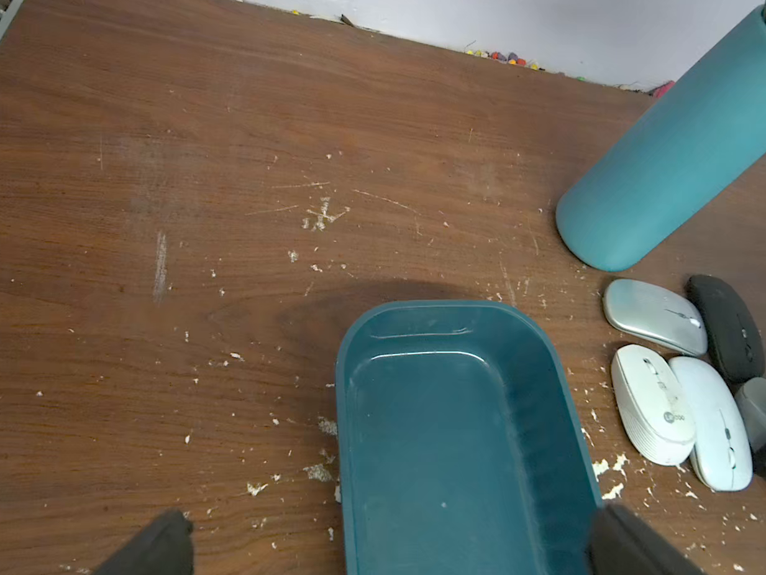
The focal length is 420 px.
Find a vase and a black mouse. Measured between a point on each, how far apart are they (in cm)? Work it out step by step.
Vase: at (748, 89), depth ≈ 27.7 cm
Black mouse: at (732, 332), depth ≈ 41.3 cm
Gap in the image plane ≈ 19.3 cm
Depth gap = 41.3 − 27.7 = 13.6 cm
Straight-line distance = √(gap in the image plane² + depth gap²) = √(19.3² + 13.6²) = 23.6 cm
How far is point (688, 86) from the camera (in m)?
0.311
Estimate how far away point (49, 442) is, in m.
0.265
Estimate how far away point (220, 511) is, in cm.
27.0
